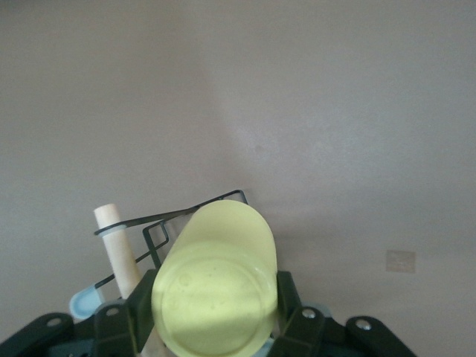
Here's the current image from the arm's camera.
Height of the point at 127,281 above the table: 17.5 centimetres.
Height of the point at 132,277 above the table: 17.3 centimetres.
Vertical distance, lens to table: 34.0 centimetres.
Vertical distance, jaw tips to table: 17.8 centimetres.
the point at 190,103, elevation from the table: 0.0 centimetres.
